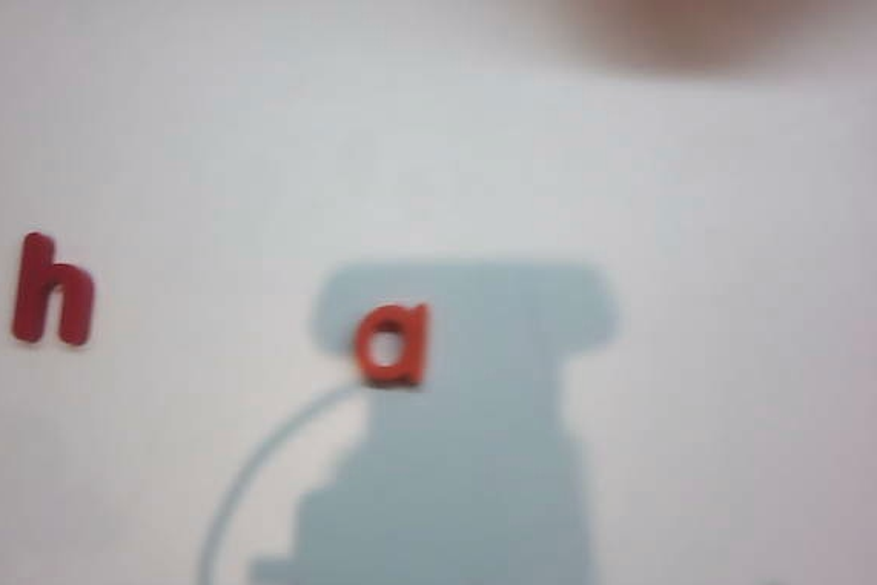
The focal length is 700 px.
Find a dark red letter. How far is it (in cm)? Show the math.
Position in the image: (42, 275)
Edges: (19, 285), (92, 295)
Size in pixels = √((92 − 19)² + (295 − 285)²) = 74 px
True size ≈ 2.1 cm
Depth = focal length × true size ÷ size in pixels = 700 × 2.1 ÷ 74 = 19.9 cm
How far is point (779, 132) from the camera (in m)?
0.202
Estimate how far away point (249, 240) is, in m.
0.206
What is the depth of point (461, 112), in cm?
20.6
